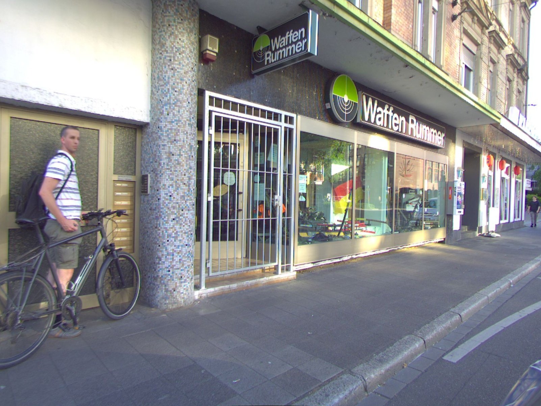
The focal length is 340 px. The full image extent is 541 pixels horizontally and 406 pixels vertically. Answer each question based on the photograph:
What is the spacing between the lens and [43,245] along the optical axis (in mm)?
2991

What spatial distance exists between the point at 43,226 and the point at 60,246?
275mm

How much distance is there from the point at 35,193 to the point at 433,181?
35.5 feet

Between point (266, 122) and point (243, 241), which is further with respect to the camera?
point (243, 241)

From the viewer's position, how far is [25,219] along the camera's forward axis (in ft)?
10.3

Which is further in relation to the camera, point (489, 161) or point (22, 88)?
point (489, 161)

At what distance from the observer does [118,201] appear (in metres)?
4.15

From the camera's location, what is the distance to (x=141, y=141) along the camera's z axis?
14.4 feet

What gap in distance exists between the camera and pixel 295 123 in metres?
5.60

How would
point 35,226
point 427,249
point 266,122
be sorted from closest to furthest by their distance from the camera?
point 35,226 → point 266,122 → point 427,249

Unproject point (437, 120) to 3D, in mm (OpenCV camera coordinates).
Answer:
(4594, -2176, 9200)

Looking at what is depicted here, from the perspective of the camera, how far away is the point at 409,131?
8036 millimetres

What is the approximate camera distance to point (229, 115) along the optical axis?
476 cm

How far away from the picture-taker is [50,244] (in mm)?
3092

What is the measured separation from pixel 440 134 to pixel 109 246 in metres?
9.01

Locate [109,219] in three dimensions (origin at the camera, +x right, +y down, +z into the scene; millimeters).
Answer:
(-1989, 194, 4162)

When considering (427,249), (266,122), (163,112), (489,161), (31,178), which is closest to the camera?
(31,178)

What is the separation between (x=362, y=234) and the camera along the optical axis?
7.42 metres

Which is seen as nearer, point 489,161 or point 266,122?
point 266,122

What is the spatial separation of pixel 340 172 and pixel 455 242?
5.11m

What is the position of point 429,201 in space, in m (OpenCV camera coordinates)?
(5.28, -0.05, 11.13)

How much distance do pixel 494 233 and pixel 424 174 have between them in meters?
4.31

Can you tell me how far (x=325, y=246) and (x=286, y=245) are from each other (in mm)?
880
